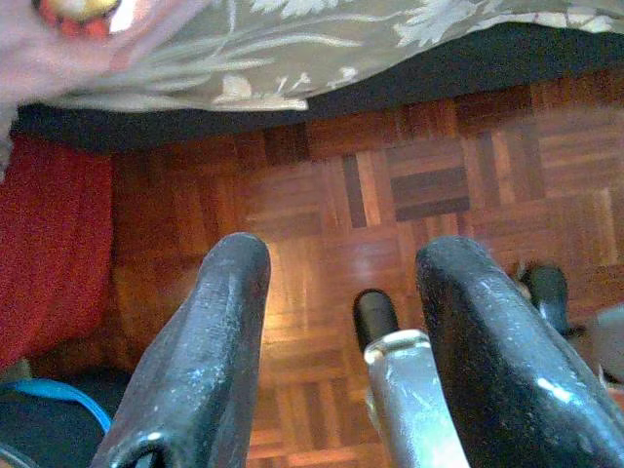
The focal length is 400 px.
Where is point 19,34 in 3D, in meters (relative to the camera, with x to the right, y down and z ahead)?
(-0.200, -0.134, 0.265)

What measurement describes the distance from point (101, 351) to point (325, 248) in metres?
0.44

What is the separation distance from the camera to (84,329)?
64.5 cm

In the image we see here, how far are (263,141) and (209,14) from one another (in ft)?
1.28

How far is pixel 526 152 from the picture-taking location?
0.67 meters

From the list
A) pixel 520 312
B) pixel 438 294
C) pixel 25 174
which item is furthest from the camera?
pixel 25 174

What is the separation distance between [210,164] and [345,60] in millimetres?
372

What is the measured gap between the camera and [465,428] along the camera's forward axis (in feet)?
0.25

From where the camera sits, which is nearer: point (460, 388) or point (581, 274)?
point (460, 388)

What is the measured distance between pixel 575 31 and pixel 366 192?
1.157ft

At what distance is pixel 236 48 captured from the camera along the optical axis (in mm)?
341

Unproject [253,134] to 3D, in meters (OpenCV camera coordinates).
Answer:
(-0.106, -0.171, 0.678)

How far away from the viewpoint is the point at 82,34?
0.885ft

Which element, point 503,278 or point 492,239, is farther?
point 492,239

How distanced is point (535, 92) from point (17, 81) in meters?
0.71

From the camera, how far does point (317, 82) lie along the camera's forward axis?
1.353ft

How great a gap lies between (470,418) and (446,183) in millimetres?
641

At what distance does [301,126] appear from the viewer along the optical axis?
2.218 feet

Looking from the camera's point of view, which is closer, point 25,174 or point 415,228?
point 25,174

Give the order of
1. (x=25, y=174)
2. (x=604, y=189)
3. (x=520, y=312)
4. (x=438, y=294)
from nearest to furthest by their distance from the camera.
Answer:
(x=520, y=312)
(x=438, y=294)
(x=25, y=174)
(x=604, y=189)

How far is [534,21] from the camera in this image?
1.294 ft

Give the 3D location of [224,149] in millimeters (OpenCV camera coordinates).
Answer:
(-156, -145, 681)

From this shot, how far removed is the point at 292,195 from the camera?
0.68 m
